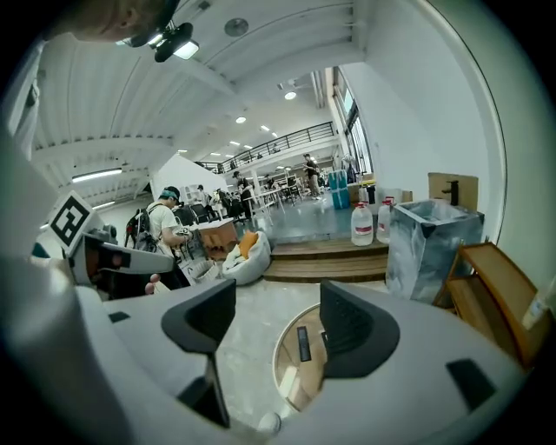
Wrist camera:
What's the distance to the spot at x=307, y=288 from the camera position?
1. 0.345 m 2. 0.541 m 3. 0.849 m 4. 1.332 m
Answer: 4.
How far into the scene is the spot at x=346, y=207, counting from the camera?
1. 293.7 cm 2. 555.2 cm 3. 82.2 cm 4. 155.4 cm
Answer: 1.
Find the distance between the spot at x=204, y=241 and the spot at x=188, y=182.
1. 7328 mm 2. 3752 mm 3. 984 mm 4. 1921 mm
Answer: 2.
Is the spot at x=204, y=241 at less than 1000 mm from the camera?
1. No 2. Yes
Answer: 1.
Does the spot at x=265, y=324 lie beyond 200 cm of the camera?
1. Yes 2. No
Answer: 2.
